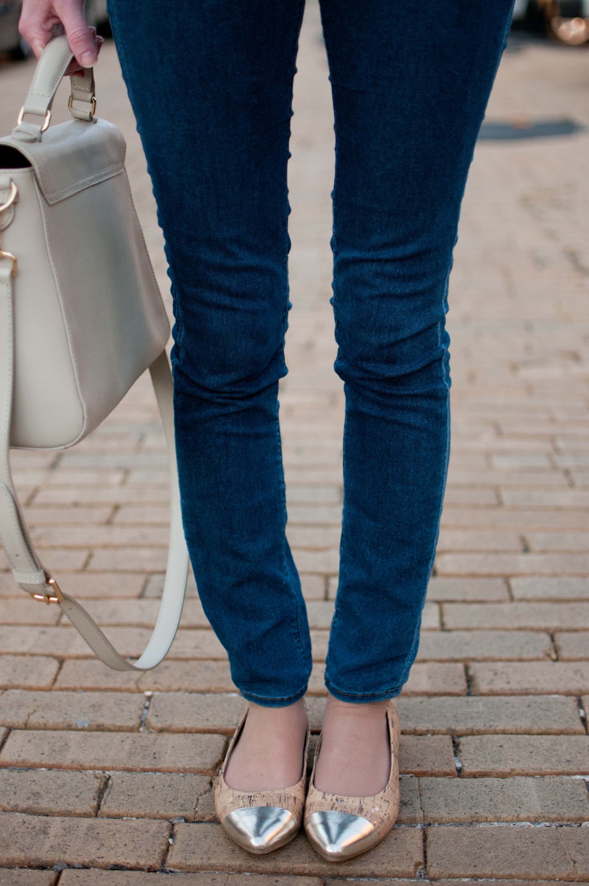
<question>please estimate depth for the cork ballet flat near (354, 812)
[metres] Format: JSON</question>
<answer>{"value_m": 1.34}</answer>
<question>please estimate depth for point (191, 427)
[metres] Format: JSON</question>
<answer>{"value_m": 1.32}</answer>
<question>Distance of point (379, 219) from the lens? [metres] Format: JSON</question>
<answer>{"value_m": 1.22}</answer>
<question>Estimate depth: the handbag top handle near (49, 89). [metres] Format: JSON</question>
<answer>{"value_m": 1.21}</answer>
<question>I'd like the distance from the camera to point (344, 732). [metres] Format: JSON</question>
<answer>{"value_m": 1.40}</answer>
<question>point (405, 53) further than 0.47 meters from cam
Format: JSON</question>
<answer>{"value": true}</answer>
<question>Estimate, in the real 3D scene, the distance from the handbag top handle near (49, 89) to the cork ballet flat near (354, 812). [metres] Format: JSON</question>
<answer>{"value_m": 0.81}</answer>
<question>How much is the distance from point (344, 732) to point (191, 427)? [metres] Format: JSON</question>
<answer>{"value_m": 0.39}</answer>
